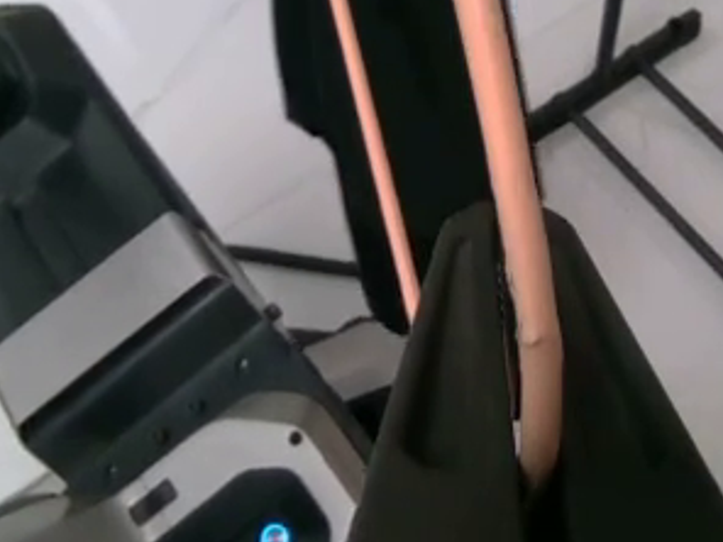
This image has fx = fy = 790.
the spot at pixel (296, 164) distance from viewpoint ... 1219 millimetres
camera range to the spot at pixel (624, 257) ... 1097 millimetres
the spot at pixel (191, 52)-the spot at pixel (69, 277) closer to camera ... the spot at pixel (69, 277)
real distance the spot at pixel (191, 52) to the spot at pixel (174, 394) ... 974 millimetres
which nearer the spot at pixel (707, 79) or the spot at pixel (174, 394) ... the spot at pixel (174, 394)
